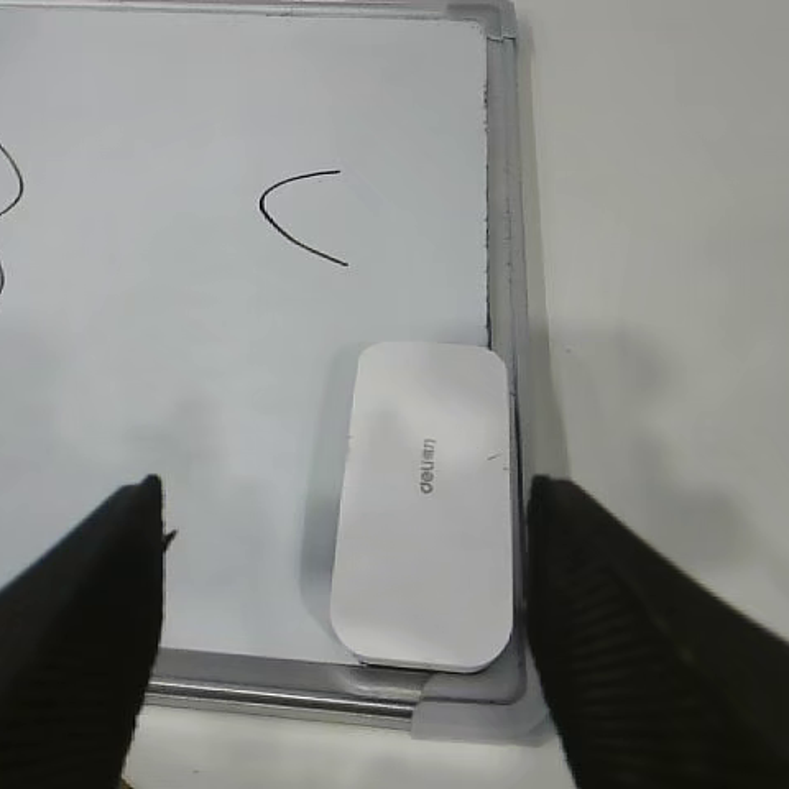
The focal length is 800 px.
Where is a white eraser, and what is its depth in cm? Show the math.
Location: (423, 558)
Opposite edges: (341, 502), (511, 511)
Apparent span = sqrt((511 - 341)^2 + (511 - 502)^2) = 170 px
True span: about 5.3 cm
Distance from the camera = focal length * true span / apparent span = 800 * 5.3 / 170 = 24.9 cm
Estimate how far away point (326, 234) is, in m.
0.364
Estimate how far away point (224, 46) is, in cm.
44.3
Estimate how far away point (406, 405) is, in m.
0.278
